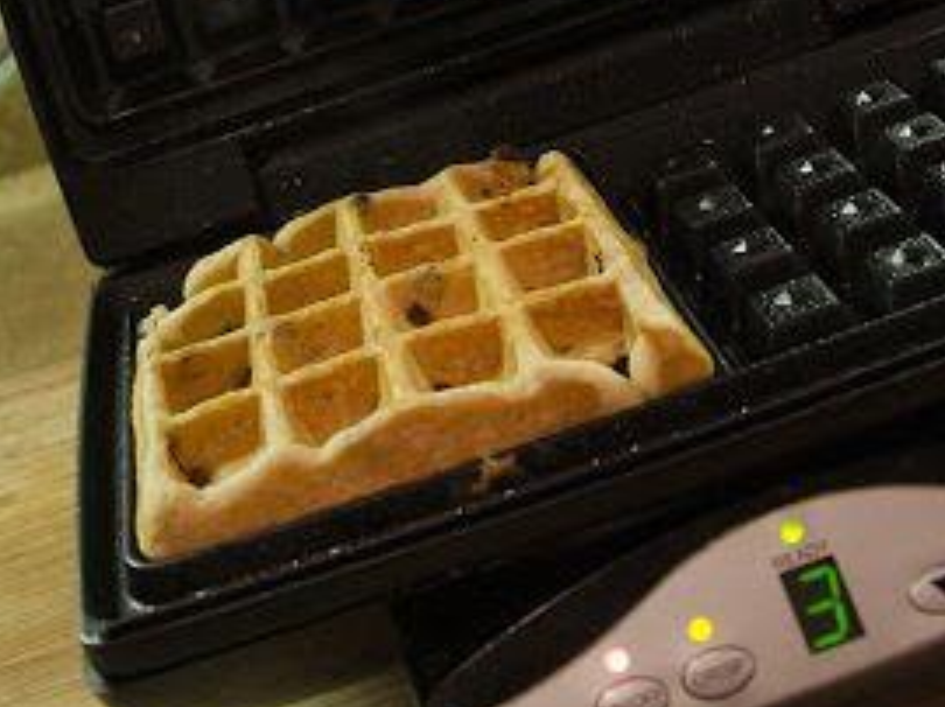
the cooked waffle distance from viewpoint: 520 millimetres
closer to camera (pixel (141,607) vs pixel (834,71)): pixel (141,607)
pixel (474,495) depth (from camera): 471 millimetres
pixel (222,15) depth value: 592 millimetres
the cooked waffle at (393,344) ↔ pixel (474,495) distance: 56 millimetres
spatial distance pixel (834,71) to pixel (222,15): 143 millimetres
